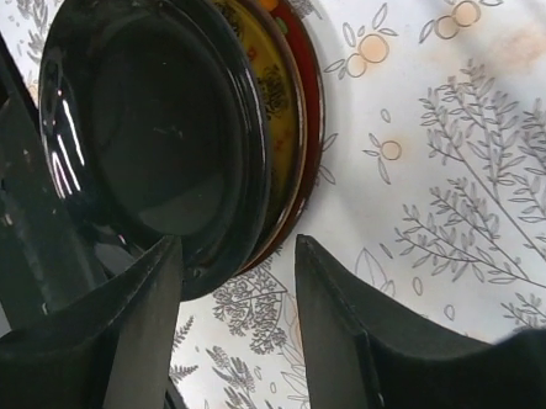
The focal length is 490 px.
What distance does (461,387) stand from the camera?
4.6 centimetres

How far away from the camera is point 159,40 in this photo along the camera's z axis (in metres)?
0.20

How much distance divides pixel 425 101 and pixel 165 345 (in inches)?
5.44

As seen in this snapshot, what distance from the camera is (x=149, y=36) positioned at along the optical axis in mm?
200

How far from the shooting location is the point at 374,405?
0.205ft

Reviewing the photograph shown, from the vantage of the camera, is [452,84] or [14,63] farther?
[14,63]

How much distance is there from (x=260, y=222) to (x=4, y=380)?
144mm

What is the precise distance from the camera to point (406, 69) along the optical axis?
7.76 inches

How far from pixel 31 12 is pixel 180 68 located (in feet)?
0.59

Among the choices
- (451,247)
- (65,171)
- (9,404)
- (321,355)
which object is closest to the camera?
(9,404)

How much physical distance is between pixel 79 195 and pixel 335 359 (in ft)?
0.65

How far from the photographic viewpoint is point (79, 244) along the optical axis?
313mm

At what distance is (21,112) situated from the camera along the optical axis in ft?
1.08

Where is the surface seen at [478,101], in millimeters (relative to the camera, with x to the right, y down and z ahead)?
(77, -39, 186)

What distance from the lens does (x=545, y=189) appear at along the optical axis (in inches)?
7.04

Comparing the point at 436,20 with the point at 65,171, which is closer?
the point at 436,20

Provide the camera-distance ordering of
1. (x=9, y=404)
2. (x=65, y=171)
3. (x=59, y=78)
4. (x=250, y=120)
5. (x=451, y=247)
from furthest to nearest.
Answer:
(x=65, y=171) > (x=59, y=78) > (x=451, y=247) > (x=250, y=120) > (x=9, y=404)

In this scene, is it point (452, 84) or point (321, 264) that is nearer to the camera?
point (321, 264)

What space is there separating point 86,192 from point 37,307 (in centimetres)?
14.3

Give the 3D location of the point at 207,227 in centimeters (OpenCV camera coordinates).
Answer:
(-2.8, 0.9, 20.4)

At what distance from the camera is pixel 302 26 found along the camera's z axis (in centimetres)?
20.8

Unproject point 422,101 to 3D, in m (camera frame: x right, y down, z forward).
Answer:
(0.059, -0.041, 0.196)

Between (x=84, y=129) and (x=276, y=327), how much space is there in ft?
0.45
